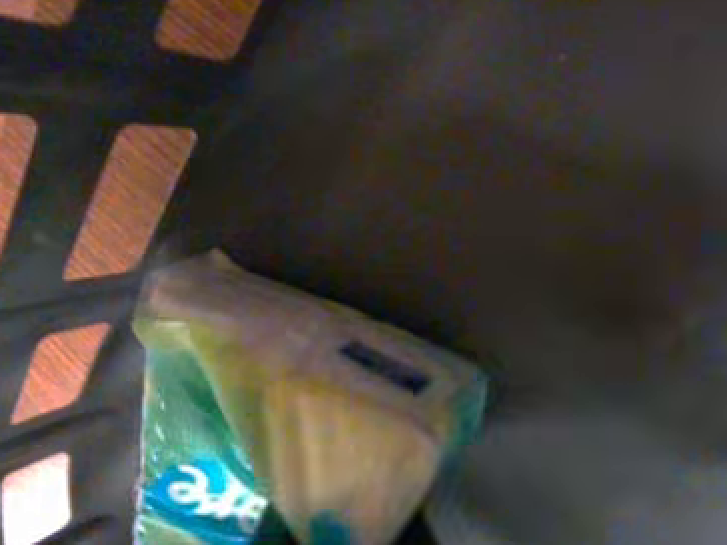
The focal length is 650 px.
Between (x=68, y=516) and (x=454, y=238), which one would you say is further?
(x=68, y=516)

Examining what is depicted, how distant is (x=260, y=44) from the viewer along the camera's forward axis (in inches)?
3.41

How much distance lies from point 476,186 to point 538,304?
0.02 metres

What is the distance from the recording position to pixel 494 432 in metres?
0.10

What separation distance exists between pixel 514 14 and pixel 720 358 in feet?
0.16

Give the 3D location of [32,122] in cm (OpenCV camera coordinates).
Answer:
(-3.6, -1.6, 7.0)

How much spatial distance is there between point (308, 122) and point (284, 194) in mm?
12

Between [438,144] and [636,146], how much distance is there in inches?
0.99

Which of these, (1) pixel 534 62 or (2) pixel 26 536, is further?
(2) pixel 26 536

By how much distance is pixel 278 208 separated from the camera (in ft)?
0.33

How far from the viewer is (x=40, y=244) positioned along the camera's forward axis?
0.08 m

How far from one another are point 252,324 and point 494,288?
0.03 m

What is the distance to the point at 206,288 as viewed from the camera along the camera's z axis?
93 millimetres

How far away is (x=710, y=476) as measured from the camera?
8.3 cm

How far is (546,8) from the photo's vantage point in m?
0.08

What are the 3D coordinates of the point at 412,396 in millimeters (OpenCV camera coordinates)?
(6, 15, 79)

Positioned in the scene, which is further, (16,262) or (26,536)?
(26,536)

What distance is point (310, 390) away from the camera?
78 mm

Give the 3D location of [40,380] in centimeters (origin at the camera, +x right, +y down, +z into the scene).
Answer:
(-5.0, 1.7, 10.0)

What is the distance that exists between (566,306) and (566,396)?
13 mm

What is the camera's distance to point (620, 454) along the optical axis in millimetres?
88
